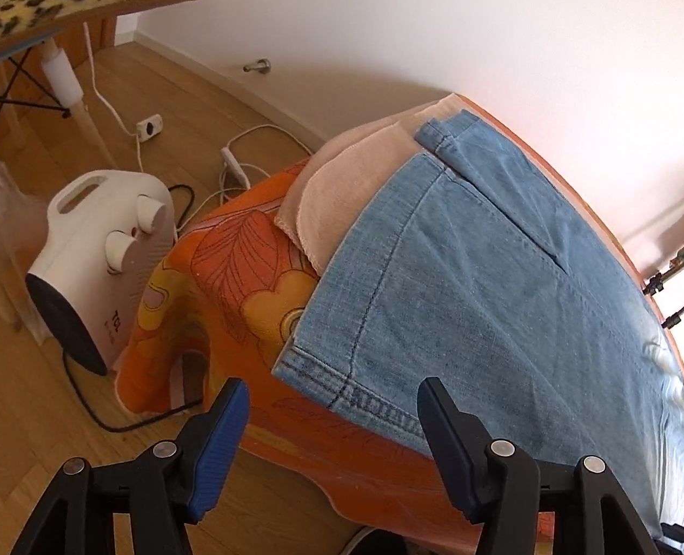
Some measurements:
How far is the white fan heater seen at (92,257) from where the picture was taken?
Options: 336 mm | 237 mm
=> 237 mm
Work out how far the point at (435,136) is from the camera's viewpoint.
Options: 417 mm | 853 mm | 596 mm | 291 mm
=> 291 mm
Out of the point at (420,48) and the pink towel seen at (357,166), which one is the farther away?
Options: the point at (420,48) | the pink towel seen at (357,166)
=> the point at (420,48)
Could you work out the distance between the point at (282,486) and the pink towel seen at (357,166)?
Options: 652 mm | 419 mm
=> 419 mm
